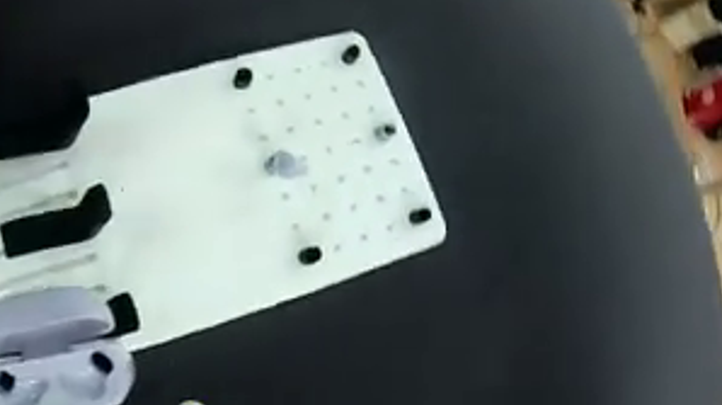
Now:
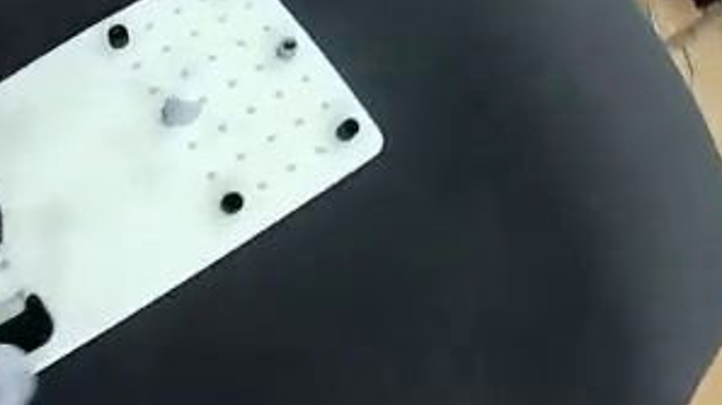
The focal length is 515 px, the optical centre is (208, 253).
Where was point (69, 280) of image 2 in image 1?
[151, 285]
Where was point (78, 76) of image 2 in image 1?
[197, 104]
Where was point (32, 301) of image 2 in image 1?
[122, 298]
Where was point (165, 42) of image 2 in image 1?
[281, 96]
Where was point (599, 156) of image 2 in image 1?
[620, 287]
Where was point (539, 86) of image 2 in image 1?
[584, 214]
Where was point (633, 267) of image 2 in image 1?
[626, 392]
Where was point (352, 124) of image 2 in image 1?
[424, 213]
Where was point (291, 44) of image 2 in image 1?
[390, 129]
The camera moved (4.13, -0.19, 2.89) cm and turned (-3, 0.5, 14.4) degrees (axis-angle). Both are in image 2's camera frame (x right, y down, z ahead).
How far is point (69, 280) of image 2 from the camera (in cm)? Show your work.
Same point in image 1: (151, 285)
Lens distortion: small
Without the rotation = (151, 285) rotated by (3, -0.5, -14.4) degrees = (153, 272)
Shift in x = 153 - 69 = 84 px
Pixels from centre = 153 - 208 = -55 px
Depth = (focal length × move right - pixels from centre × move ahead) / shift = (515 × 4.13 - (-55) × 2.89) / 84 = (2126.95 - (-158.95)) / 84 = 2285.9 / 84 = 27.2 cm
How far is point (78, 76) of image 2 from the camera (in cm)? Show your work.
Same point in image 1: (197, 104)
Lens distortion: too large to triangulate
Depth ≈ 28.1 cm
